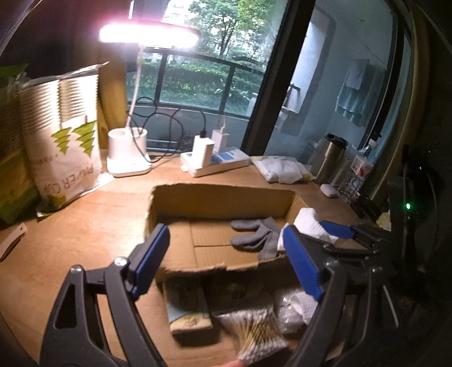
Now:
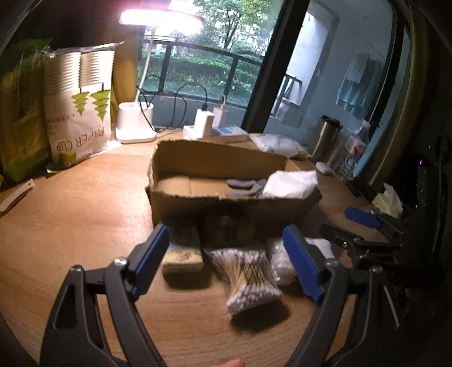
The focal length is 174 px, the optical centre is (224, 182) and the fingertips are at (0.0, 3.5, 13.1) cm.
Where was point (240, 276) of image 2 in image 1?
[249, 335]
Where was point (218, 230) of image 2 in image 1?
[226, 295]
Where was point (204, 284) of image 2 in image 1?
[213, 339]
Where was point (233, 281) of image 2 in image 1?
[242, 339]
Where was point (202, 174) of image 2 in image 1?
[204, 217]
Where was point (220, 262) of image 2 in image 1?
[229, 324]
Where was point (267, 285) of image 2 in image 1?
[275, 341]
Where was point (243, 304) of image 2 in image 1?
[252, 359]
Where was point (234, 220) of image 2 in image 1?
[242, 285]
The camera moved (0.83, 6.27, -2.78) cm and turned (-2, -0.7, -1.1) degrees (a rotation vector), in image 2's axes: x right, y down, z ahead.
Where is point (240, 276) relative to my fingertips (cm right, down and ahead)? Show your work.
Match in image 1: (249, 335)
Lens distortion: too large to triangulate
Depth ≈ 16.0 cm
Right of the camera ≈ 1.7 cm
Down from the camera ≈ 9.7 cm
From the fingertips = (right, down, depth) − fingertips = (1.7, 9.7, 16.0) − (0.0, 3.5, 13.1) = (1.7, 6.2, 2.9) cm
Between the fingers? no
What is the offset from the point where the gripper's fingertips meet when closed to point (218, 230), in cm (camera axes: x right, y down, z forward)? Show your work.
Match in image 1: (226, 295)
Lens distortion: too large to triangulate
Depth ≈ 19.4 cm
Right of the camera ≈ -0.6 cm
Down from the camera ≈ 5.6 cm
From the fingertips = (right, down, depth) − fingertips = (-0.6, 5.6, 19.4) − (0.0, 3.5, 13.1) = (-0.6, 2.1, 6.3) cm
Between the fingers? no
